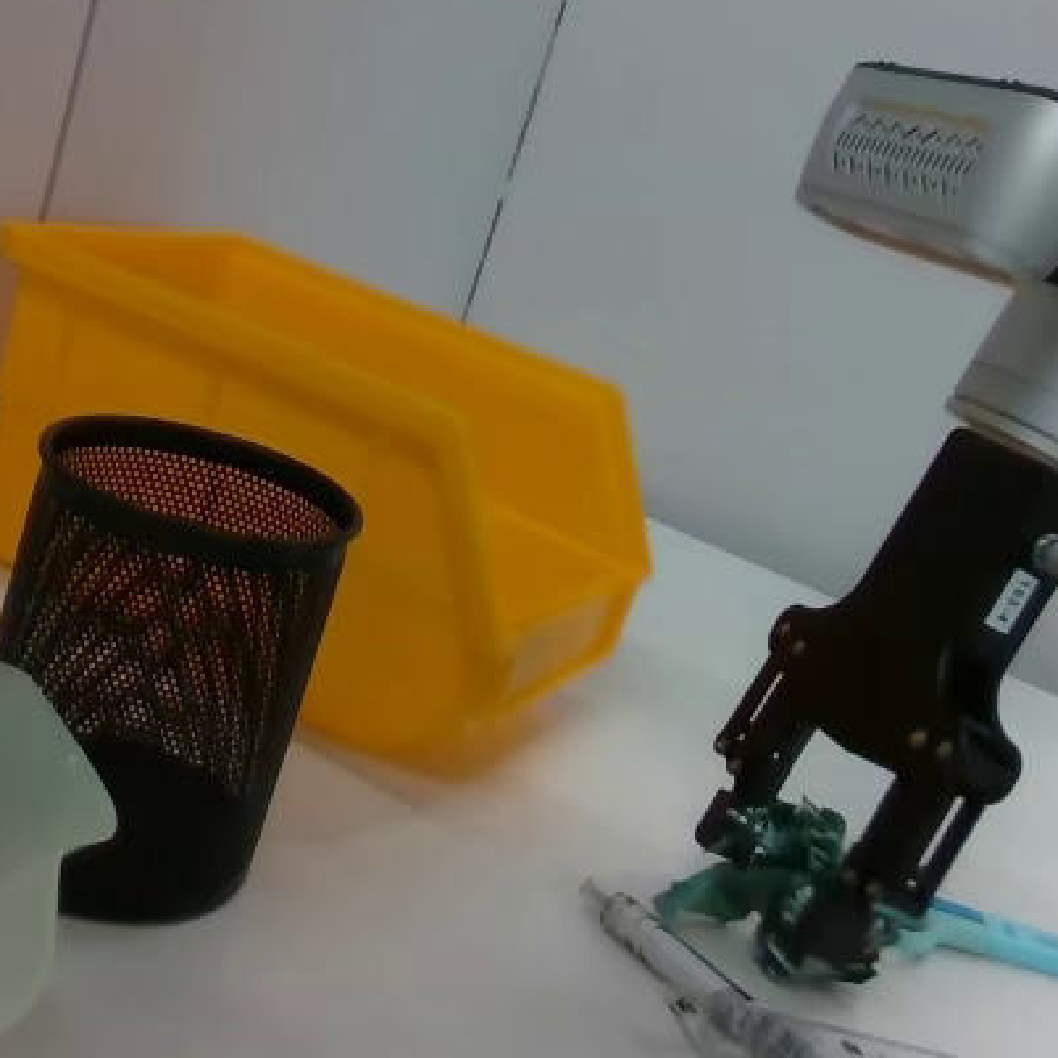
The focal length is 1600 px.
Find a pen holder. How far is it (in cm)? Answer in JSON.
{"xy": [182, 546], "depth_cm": 36.8}
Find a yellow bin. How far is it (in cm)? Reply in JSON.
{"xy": [451, 635], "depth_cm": 48.1}
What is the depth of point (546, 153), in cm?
93.1
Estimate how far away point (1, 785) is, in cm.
35.1
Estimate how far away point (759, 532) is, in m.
0.911
